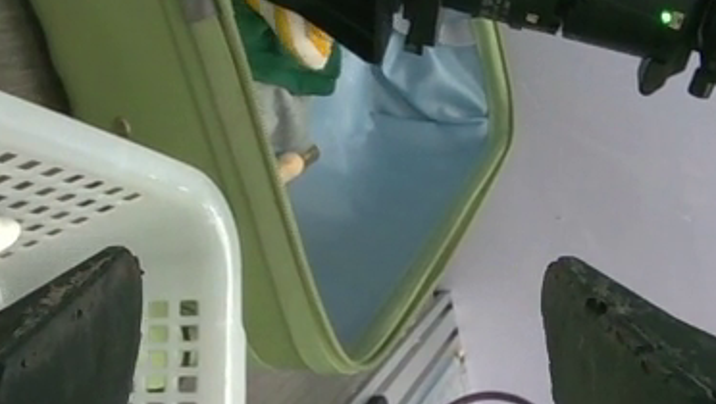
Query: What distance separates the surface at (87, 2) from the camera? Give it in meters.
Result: About 0.371m.
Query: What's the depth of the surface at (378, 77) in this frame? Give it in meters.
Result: About 0.732m.
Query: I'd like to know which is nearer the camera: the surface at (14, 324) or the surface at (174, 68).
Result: The surface at (14, 324).
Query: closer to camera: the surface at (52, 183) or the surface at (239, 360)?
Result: The surface at (52, 183).
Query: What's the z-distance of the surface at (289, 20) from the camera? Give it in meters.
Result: About 0.420m.
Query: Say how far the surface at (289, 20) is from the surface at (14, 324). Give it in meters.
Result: About 0.335m.
